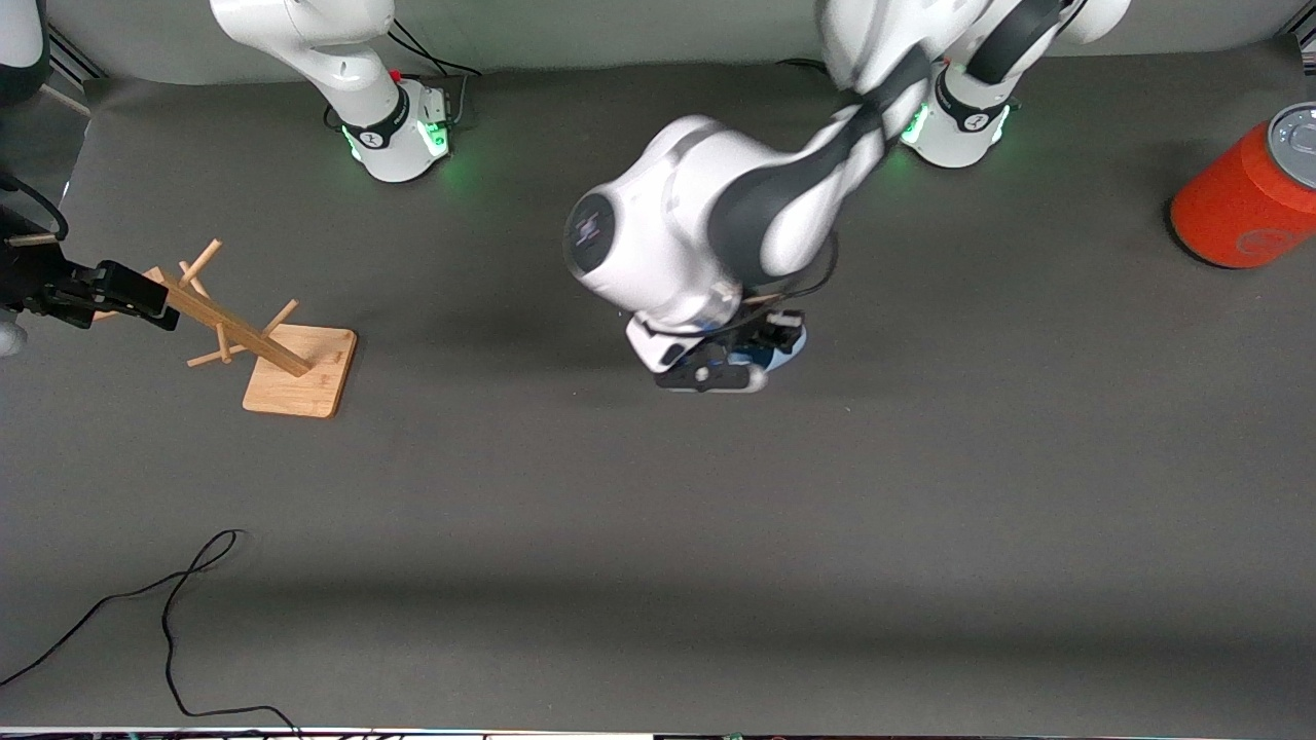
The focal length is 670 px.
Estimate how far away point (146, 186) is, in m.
1.293
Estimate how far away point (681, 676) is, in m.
0.952
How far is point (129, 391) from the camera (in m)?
1.146
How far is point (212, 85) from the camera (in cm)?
137.4
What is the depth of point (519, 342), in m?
1.145
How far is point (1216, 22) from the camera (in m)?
1.249
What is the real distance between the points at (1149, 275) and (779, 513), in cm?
75.8
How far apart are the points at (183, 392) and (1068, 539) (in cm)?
143.6
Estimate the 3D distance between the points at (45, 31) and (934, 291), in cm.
112.6
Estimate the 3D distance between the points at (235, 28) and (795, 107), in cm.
92.5
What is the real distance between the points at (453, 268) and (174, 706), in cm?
77.8
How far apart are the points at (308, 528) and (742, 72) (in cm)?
112.6
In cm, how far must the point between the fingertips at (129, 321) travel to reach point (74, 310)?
4.7
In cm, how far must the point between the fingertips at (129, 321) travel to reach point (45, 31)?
29.6
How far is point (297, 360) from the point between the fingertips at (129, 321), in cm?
45.4
